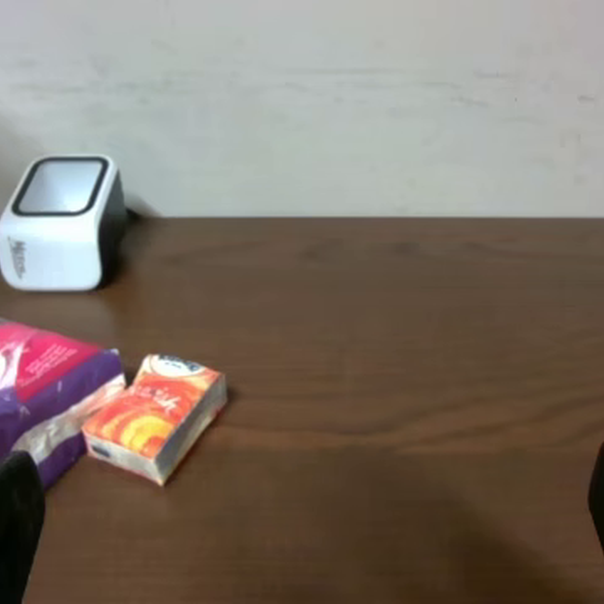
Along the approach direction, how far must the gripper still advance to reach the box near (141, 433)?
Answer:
16.3 cm
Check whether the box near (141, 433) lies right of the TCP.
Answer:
no
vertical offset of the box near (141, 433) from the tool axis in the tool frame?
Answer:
11.5 cm down
